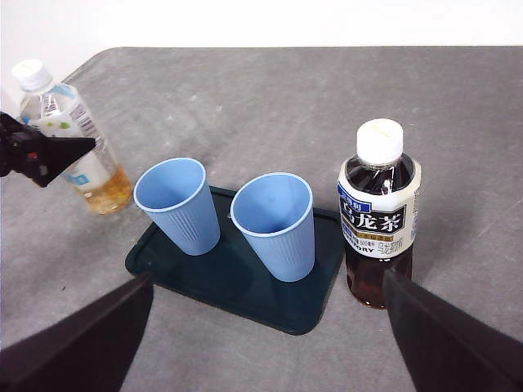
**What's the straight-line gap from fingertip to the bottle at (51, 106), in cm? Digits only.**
40

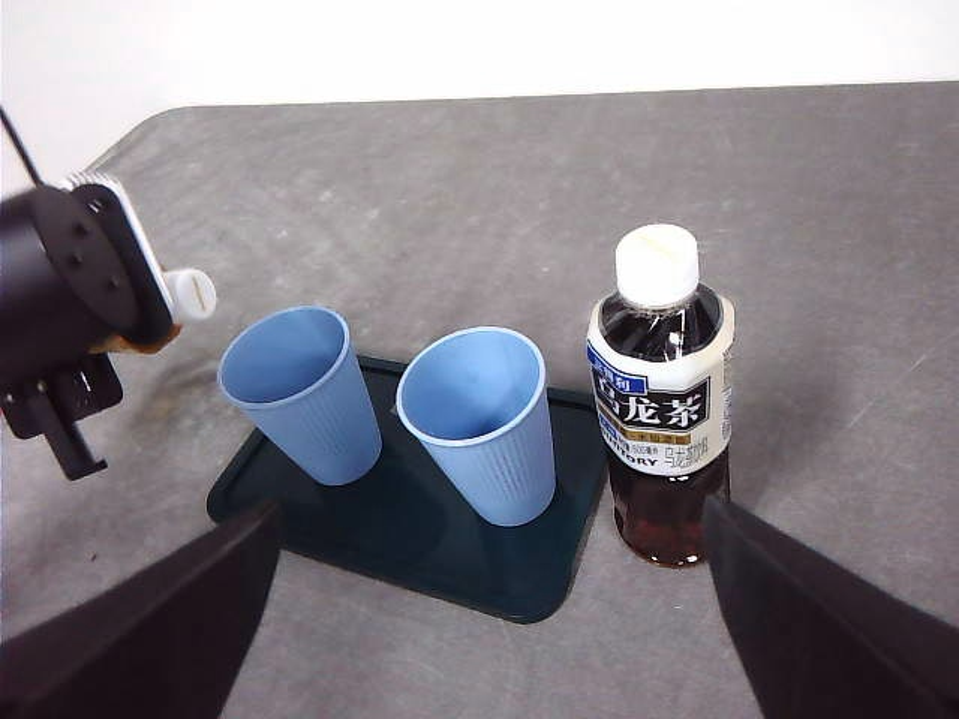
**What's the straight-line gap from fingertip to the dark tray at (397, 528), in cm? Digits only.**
32

